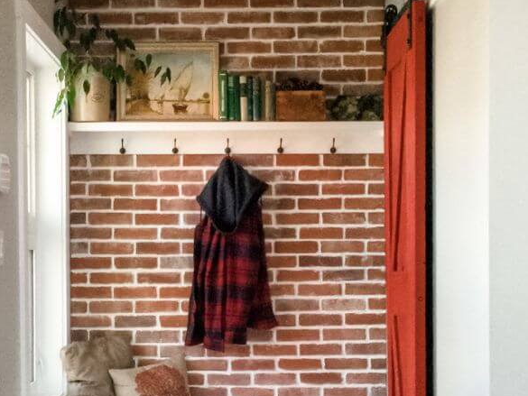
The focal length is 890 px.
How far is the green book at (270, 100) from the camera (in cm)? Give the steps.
Endpoints: (269, 80), (269, 121)
Physical size ≈ 21.2 cm
Size in the image = 121 - 80 = 41 px
Distance = focal length * physical size / size in the image = 890 * 21.2 / 41 = 460.2 cm
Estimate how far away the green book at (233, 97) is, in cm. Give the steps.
Endpoints: (233, 72), (233, 121)
Physical size ≈ 24.9 cm
Size in the image = 121 - 72 = 49 px
Distance = focal length * physical size / size in the image = 890 * 24.9 / 49 = 452.3 cm
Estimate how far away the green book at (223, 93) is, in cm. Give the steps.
Endpoints: (223, 71), (223, 121)
Physical size ≈ 25.9 cm
Size in the image = 121 - 71 = 50 px
Distance = focal length * physical size / size in the image = 890 * 25.9 / 50 = 461.0 cm
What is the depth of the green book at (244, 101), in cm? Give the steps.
Endpoints: (244, 75), (245, 121)
Physical size ≈ 24.0 cm
Size in the image = sqrt((245 - 244)^2 + (121 - 75)^2) = 46 px
Distance = focal length * physical size / size in the image = 890 * 24.0 / 46 = 464.3 cm
